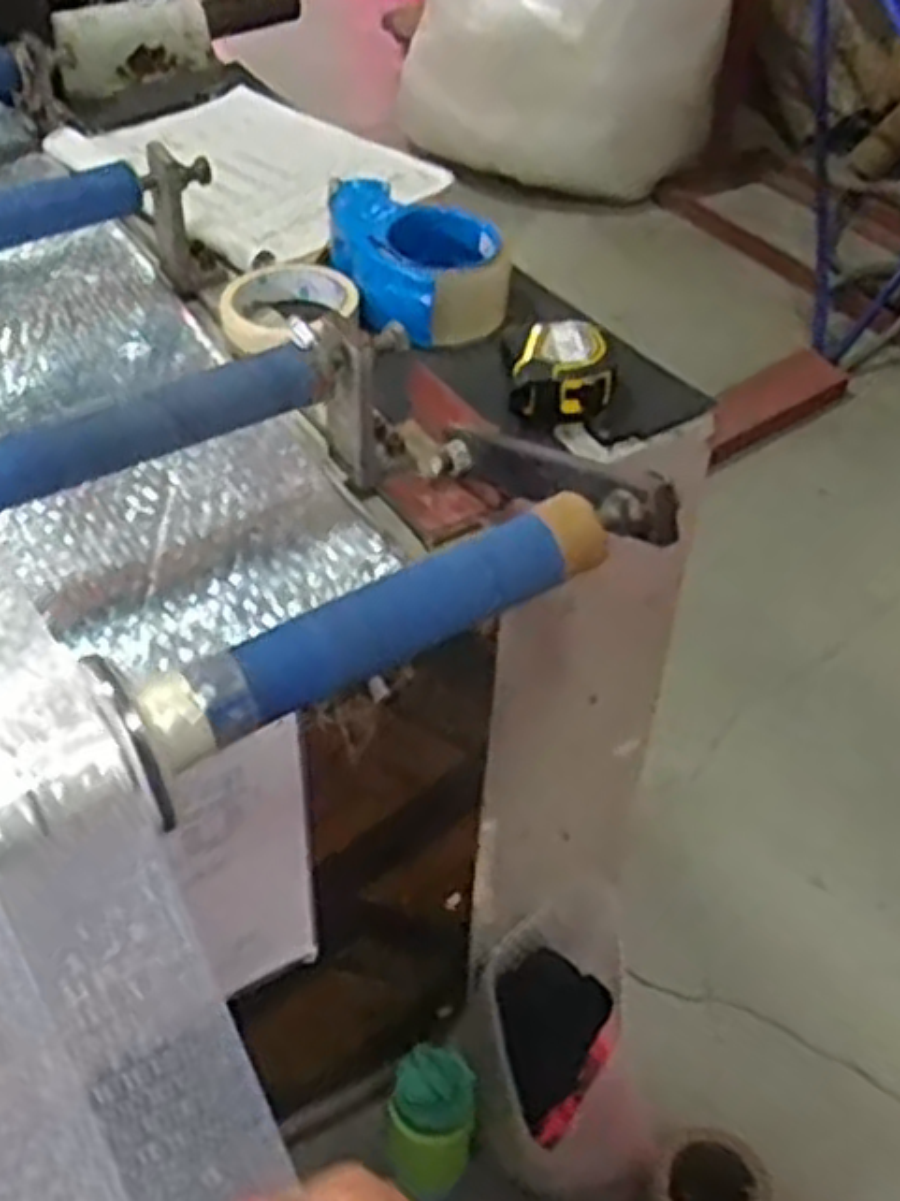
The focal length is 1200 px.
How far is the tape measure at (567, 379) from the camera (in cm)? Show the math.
Edge pixels: (508, 371), (617, 371)
True size ≈ 6.9 cm
Apparent size = 617 - 508 = 109 px
Depth = focal length × true size / apparent size = 1200 × 6.9 / 109 = 76.0 cm
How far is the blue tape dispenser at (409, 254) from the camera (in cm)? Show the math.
Edge pixels: (331, 263), (511, 264)
True size ≈ 12.8 cm
Apparent size = √((511 - 331)² + (264 - 263)²) = 180 px
Depth = focal length × true size / apparent size = 1200 × 12.8 / 180 = 85.3 cm
